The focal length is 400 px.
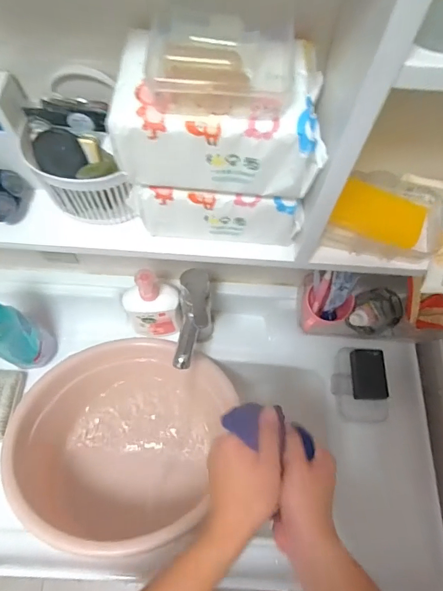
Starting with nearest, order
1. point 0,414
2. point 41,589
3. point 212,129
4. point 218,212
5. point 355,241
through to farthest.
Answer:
point 212,129 → point 218,212 → point 355,241 → point 0,414 → point 41,589

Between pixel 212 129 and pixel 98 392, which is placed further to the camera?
pixel 98 392

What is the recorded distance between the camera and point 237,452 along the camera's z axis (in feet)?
1.31

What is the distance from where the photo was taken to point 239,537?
37.1cm

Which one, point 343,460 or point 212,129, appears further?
point 343,460

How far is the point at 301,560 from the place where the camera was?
1.292 ft

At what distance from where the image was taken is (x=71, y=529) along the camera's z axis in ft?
2.16

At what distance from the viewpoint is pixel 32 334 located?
660mm

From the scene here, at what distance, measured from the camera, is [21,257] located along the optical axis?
69.7 centimetres

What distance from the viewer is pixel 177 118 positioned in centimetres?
28.1

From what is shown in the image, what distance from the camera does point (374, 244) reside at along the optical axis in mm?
427

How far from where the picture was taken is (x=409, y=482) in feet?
2.19

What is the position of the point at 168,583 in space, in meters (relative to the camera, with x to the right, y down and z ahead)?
(-0.048, 0.258, 0.358)

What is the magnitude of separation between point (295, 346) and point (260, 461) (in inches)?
16.56

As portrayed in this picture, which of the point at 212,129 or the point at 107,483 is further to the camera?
the point at 107,483

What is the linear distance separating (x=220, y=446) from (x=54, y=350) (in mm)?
470

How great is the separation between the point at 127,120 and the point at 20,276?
53.0 cm

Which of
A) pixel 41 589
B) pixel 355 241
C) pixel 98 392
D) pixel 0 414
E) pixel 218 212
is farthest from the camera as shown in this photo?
pixel 41 589

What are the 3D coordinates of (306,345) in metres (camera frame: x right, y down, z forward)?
(0.170, 0.099, 0.795)

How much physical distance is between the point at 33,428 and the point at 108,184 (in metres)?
0.43

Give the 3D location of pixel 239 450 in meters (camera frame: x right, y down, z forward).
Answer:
(0.018, 0.155, 0.399)

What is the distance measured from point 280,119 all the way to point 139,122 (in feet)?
0.32

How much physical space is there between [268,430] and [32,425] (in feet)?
1.33
